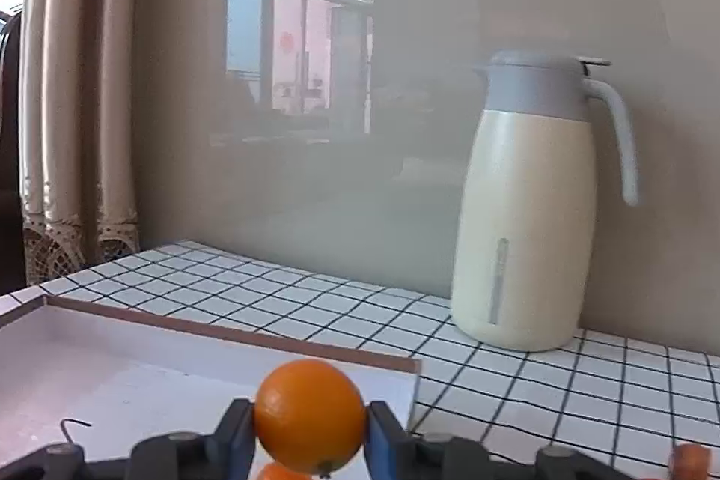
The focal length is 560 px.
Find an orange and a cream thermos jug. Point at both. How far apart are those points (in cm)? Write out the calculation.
Orange: pixel (309, 412), depth ≈ 13.3 cm
Cream thermos jug: pixel (525, 234), depth ≈ 46.3 cm
Difference in the image plane ≈ 20.1 cm
Depth difference = 46.3 - 13.3 = 33.0 cm
Distance = √(difference in the image plane² + depth difference²) = √(20.1² + 33.0²) = 38.6 cm
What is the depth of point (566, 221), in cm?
45.7
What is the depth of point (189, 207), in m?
0.827
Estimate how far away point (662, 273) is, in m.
0.504
